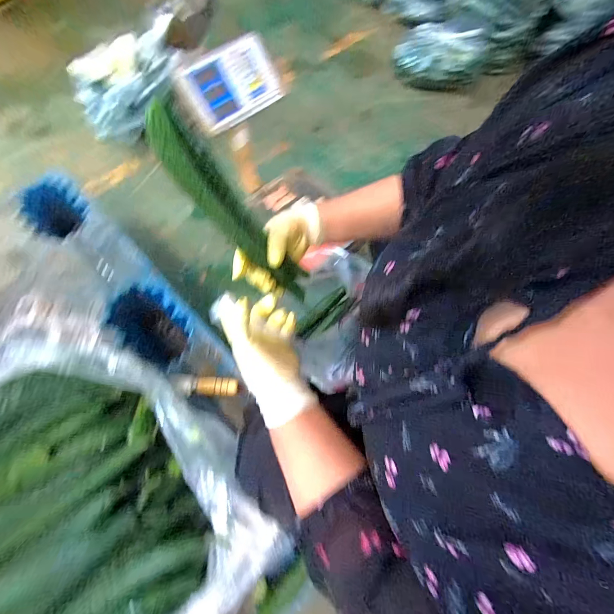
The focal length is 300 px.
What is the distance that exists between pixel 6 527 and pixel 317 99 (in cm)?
158.6

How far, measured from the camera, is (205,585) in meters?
0.396

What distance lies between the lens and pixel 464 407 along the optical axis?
7.09 inches

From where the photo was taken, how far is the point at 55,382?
0.470m

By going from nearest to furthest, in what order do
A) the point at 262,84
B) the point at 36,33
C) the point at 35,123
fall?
the point at 262,84 → the point at 35,123 → the point at 36,33

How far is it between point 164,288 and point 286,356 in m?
0.494

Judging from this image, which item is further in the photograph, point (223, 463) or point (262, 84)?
point (262, 84)

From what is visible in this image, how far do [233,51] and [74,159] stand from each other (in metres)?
0.915

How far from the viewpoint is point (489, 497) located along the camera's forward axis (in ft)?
0.502

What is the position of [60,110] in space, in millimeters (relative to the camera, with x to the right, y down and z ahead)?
(-998, -795, 1206)

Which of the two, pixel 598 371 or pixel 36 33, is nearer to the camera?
pixel 598 371

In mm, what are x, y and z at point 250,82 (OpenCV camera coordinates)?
(-141, -566, 750)

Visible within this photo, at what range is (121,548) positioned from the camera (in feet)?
1.365

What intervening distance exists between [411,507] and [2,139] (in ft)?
5.412

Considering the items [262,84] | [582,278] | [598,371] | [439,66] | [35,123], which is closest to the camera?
[598,371]

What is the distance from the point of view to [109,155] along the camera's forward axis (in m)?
1.237

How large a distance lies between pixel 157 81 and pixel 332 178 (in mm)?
646

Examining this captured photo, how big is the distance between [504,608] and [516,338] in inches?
5.23

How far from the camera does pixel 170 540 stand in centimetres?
42.6

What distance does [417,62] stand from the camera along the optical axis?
1248 millimetres

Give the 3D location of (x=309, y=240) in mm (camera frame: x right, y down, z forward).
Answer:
(4, -103, 457)

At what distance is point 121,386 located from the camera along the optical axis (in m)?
0.465

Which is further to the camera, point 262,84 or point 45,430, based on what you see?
point 262,84
